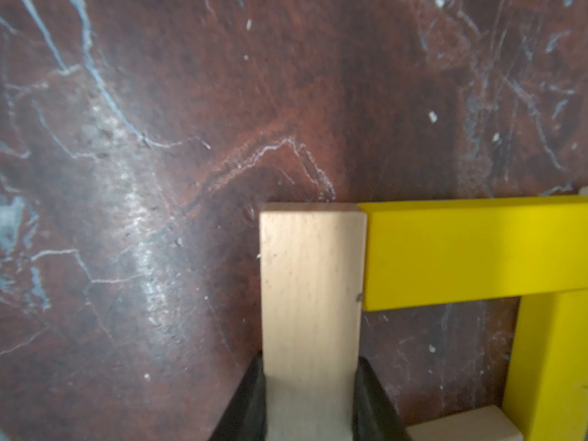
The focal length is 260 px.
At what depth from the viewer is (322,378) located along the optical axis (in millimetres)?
82

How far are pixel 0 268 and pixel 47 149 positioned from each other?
0.118ft

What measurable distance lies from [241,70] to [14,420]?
128 millimetres

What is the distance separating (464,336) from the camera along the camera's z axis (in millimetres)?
107

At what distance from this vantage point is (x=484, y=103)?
0.279ft

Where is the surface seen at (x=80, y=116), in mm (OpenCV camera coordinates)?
(-57, -26, 74)

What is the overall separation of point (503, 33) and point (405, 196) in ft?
0.186

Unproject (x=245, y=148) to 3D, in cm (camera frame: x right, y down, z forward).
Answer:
(-1.4, -2.0, 8.0)

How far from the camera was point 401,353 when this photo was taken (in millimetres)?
105

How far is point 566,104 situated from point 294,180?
10.1 centimetres

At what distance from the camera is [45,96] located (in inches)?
2.82

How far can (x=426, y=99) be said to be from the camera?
3.26 inches

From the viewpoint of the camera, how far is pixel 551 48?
0.273 ft

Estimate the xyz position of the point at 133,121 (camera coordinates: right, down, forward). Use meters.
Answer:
(-0.044, -0.026, 0.075)

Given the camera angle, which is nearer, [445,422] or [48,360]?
[48,360]

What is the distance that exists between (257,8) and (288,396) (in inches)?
4.19

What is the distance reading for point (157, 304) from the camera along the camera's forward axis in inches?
3.49

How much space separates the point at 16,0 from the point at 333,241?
3.78 inches

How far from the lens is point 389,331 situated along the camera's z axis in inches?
4.02

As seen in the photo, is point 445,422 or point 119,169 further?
point 445,422
